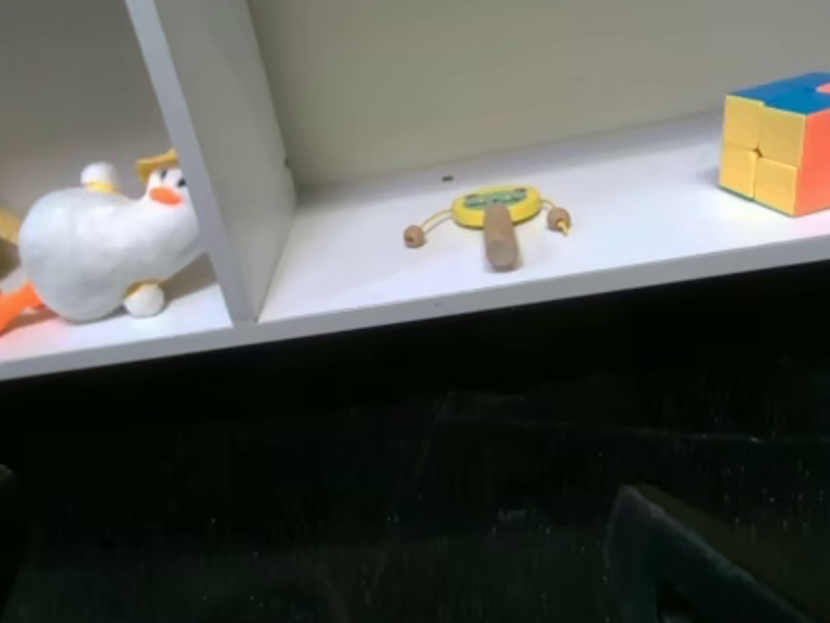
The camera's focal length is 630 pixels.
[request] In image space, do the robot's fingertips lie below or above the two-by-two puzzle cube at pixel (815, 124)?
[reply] below
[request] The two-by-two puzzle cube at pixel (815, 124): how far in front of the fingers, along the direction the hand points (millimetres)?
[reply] 207
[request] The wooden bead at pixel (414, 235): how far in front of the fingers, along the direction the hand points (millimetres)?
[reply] 258
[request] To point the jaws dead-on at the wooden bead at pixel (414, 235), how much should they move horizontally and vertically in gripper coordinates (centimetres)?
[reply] right by 4.6 / down by 6.9
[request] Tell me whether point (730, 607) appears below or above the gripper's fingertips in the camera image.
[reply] below
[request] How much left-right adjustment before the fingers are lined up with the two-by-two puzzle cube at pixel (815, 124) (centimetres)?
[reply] right by 21.2
